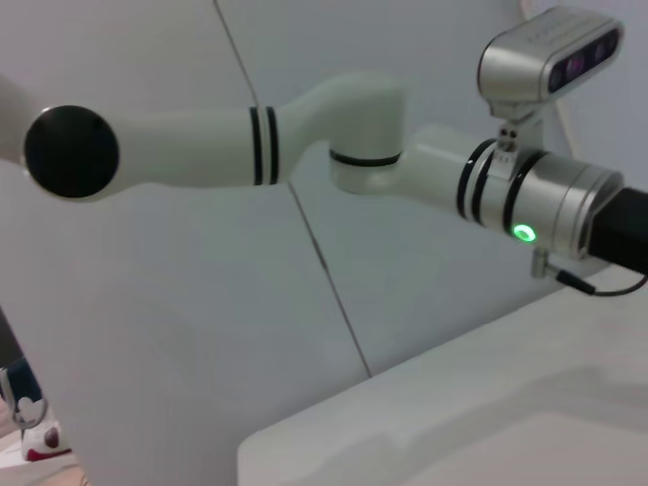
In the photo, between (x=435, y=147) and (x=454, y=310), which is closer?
(x=435, y=147)

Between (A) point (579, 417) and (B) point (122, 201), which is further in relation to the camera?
(B) point (122, 201)

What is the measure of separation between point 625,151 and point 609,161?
0.028 m

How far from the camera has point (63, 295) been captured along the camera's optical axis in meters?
0.811

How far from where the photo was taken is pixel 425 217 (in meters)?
0.897

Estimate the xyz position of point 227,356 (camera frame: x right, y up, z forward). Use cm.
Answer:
(-14.6, -15.8, 86.3)

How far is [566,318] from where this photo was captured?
2.698 feet

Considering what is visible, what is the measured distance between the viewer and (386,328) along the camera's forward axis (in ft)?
2.964

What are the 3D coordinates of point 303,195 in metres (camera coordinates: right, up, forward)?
(-0.039, 0.068, 0.858)

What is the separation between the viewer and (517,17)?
891 millimetres

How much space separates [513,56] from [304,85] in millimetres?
452

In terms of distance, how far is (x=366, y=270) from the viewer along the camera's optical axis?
888 millimetres

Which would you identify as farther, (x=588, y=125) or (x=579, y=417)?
(x=588, y=125)

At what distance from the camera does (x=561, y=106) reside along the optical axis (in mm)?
893

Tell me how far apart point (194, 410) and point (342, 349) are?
8.84 inches

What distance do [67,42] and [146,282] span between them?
0.322 m

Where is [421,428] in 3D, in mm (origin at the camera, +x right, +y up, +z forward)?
(100, -204, 680)

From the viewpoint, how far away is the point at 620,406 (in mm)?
583

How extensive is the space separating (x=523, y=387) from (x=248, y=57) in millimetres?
541

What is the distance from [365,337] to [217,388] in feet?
0.730

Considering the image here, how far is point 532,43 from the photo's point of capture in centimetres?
43.3
